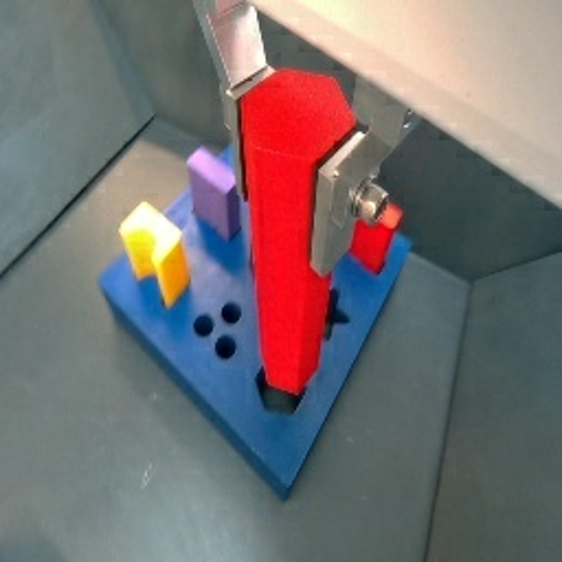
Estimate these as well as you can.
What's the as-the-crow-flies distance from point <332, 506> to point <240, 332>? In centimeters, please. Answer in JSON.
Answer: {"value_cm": 13.9}
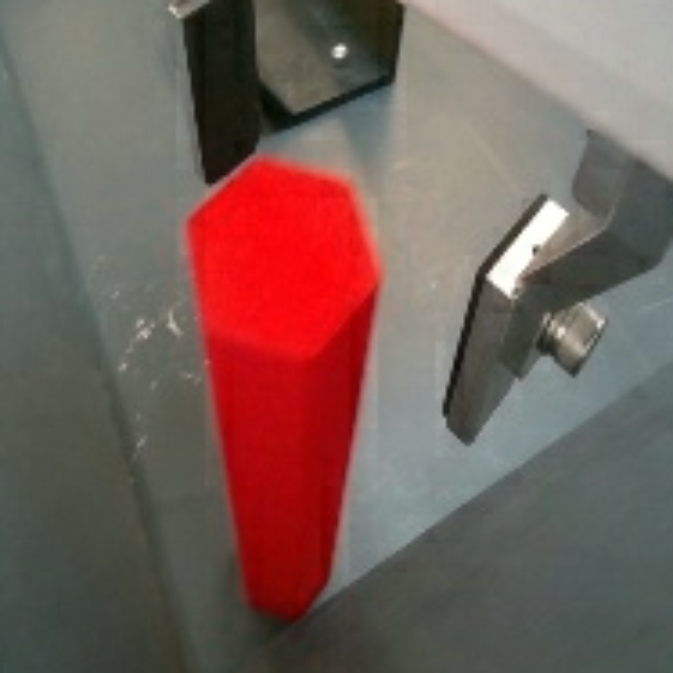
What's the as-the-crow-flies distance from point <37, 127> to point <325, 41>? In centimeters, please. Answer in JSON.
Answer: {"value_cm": 18.8}
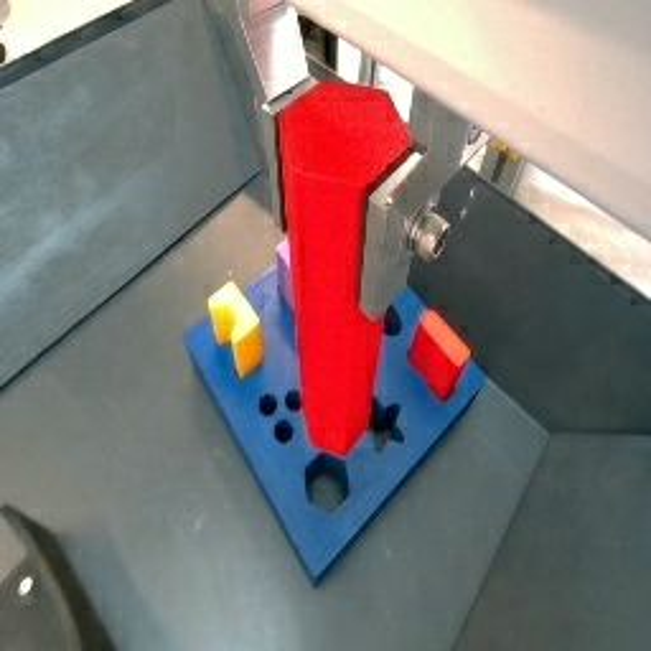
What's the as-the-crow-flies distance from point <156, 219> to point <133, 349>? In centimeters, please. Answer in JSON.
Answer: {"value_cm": 13.9}
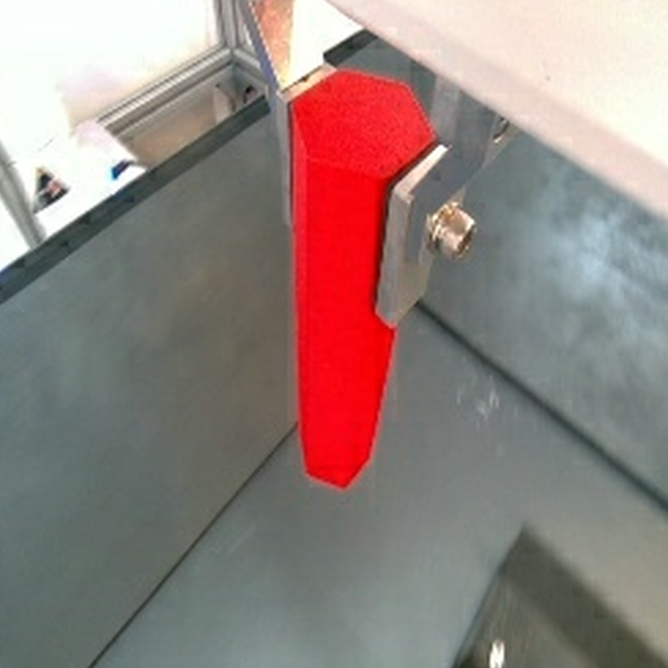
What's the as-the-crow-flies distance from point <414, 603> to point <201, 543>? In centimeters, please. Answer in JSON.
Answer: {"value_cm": 19.1}
